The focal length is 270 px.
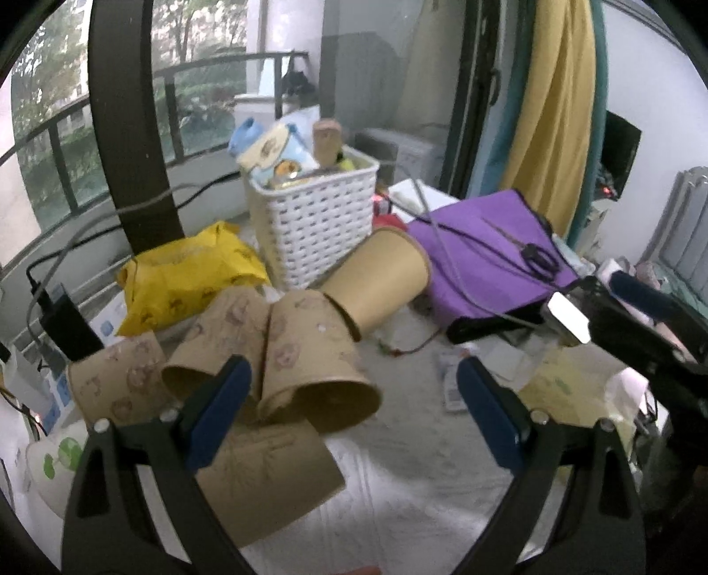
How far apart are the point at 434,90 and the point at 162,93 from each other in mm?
651

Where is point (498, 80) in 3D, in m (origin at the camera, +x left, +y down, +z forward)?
(-0.407, -0.571, 0.501)

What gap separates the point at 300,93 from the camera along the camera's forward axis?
325 mm

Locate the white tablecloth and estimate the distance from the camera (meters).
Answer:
(412, 447), 0.157 meters

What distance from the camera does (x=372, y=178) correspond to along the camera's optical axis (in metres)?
0.20

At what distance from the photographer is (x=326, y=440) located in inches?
6.27

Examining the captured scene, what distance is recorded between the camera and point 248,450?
105 mm

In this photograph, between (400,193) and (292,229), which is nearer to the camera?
(292,229)

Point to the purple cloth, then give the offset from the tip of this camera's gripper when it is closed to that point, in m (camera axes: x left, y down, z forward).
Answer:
(491, 261), offset (-0.140, -0.060, 0.112)

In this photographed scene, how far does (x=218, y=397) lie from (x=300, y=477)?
60 mm

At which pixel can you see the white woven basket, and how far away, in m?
(317, 221), 0.199 m

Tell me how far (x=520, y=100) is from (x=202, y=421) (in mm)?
983

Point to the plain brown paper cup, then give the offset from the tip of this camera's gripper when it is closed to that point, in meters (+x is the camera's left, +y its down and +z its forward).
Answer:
(381, 283), offset (-0.022, -0.037, 0.063)

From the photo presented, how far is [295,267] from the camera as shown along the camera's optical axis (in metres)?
0.22

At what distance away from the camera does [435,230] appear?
0.26 meters

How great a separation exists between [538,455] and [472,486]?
12.4 cm

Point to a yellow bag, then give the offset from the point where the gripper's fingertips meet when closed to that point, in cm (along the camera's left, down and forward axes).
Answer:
[190, 274], offset (12.3, -4.4, 5.3)

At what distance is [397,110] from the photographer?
1.692 ft

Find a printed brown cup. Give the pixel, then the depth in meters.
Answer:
(314,354), 0.137 meters

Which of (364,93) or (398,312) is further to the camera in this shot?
(364,93)

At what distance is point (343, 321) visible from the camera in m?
0.18

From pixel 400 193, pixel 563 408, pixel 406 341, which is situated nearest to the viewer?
pixel 563 408

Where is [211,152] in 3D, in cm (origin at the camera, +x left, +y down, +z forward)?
(17.5, -17.0, 27.9)
